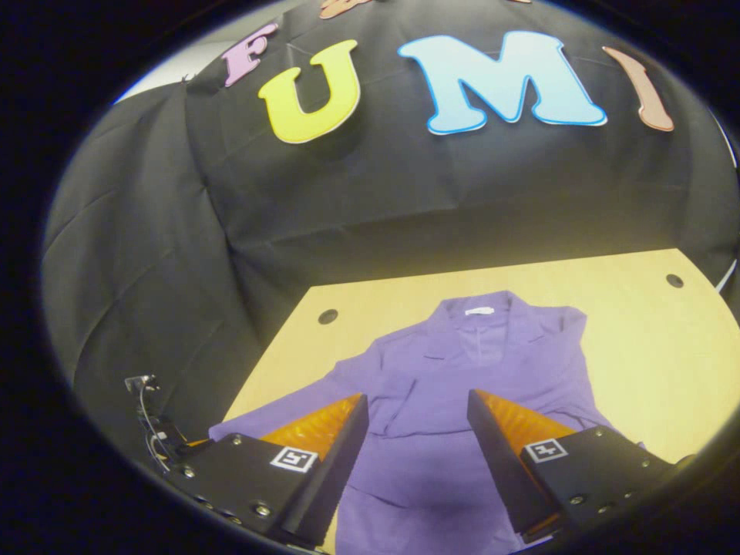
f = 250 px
How far back from the lens is the point at (585, 209)? Use centimeters. A rough figure will do. 37
Which is at a greater distance from the camera, the point at (425, 301) or the point at (555, 140)? point at (425, 301)
is the point at (233, 234) closer than 110 cm to the camera
(yes/no) yes
Say the depth of the point at (235, 280). Use centimeters. A rough figure will do. 94
Depth estimate for the point at (293, 348), please. Use centimeters. A rough figure will do. 57
Please tell me the depth of the point at (361, 155) as seen from the camera. Use centimeters. A rough figure will do. 50
